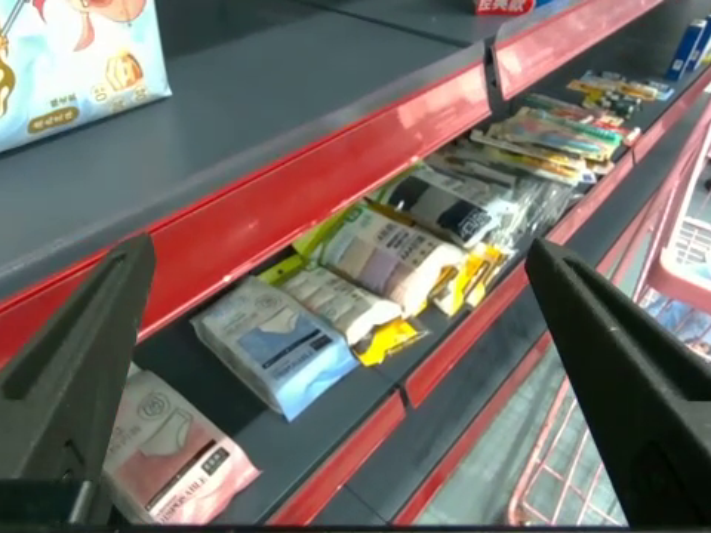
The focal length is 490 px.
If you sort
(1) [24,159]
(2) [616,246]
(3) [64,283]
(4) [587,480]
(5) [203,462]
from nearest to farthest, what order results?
(3) [64,283] → (1) [24,159] → (5) [203,462] → (4) [587,480] → (2) [616,246]

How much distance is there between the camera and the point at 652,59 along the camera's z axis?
1.521m

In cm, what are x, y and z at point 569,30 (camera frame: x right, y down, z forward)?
(18.4, -20.5, 44.2)

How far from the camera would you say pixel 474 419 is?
3.393 feet

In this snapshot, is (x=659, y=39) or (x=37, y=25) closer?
(x=37, y=25)

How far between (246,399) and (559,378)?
2.995 ft

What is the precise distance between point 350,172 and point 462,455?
894 mm

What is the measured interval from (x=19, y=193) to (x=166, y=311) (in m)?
0.083

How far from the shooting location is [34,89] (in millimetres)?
214

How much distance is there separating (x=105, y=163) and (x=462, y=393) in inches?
38.42

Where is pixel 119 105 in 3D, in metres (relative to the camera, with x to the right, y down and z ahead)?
(-0.128, -0.087, 0.250)

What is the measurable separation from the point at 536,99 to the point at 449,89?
1.031 meters

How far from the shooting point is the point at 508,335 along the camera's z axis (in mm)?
1190

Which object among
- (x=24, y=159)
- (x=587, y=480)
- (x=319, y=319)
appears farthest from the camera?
(x=587, y=480)

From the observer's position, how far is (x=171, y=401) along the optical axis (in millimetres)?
549

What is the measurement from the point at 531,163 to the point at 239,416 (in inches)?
29.97

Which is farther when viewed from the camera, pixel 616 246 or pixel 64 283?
pixel 616 246

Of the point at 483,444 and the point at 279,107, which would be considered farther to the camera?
the point at 483,444

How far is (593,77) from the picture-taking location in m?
1.400

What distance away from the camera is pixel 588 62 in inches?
57.27

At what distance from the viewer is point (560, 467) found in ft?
3.551

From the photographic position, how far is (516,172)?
3.082 ft

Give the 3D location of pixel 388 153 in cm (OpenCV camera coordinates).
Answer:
(1.9, -6.8, 29.3)
